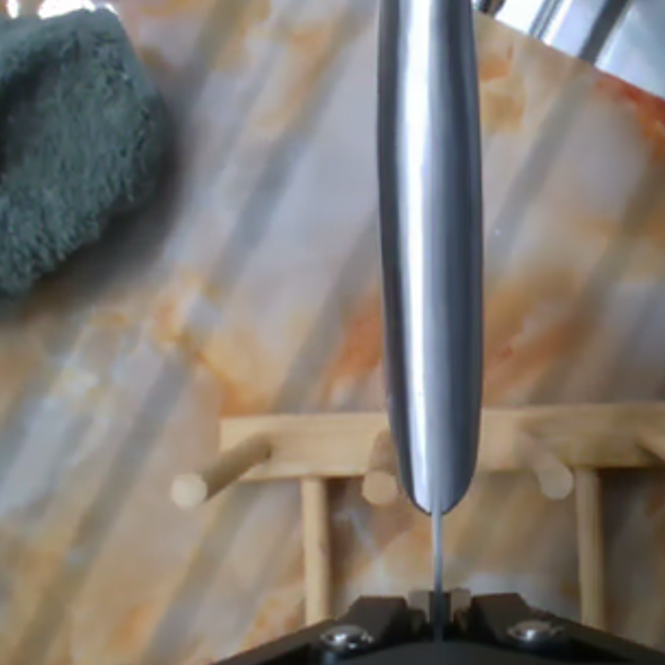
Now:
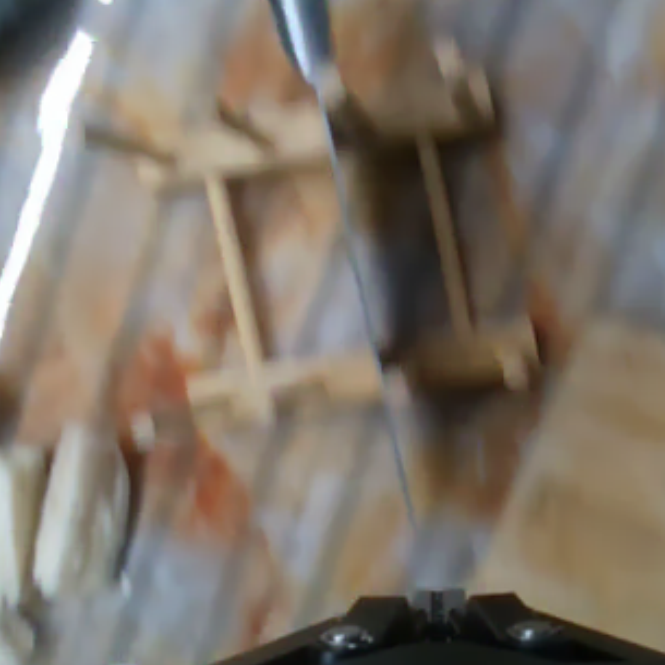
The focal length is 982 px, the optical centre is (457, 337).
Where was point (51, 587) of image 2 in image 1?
out of view
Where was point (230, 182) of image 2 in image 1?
[331, 482]
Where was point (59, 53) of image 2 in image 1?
[139, 285]
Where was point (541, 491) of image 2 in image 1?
out of view
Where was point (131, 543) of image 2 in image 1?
out of view
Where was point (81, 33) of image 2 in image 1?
[172, 265]
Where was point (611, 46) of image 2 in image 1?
out of view
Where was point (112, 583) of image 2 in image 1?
out of view
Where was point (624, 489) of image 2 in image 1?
out of view
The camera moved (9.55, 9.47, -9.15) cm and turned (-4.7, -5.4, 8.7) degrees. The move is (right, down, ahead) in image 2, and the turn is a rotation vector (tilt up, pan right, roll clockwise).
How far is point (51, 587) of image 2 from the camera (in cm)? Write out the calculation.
Same point in image 1: out of view, so can't triangulate
Depth ≈ 44.2 cm
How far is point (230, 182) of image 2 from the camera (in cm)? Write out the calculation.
Same point in image 1: (331, 482)
Lens distortion: small
Corrected for the turn = (331, 482) rotated by (4.7, 5.4, -8.7) degrees = (442, 410)
Disparity in y = 410 − 182 = 228 px
Pixels from centre = 410 − 337 = 73 px
Depth = (focal length × move down − pixels from centre × move ahead) / disparity = (982 × 9.47 − 73 × (-9.15)) / 228 = (9299.54 − (-667.95)) / 228 = 9967.49 / 228 = 43.7 cm
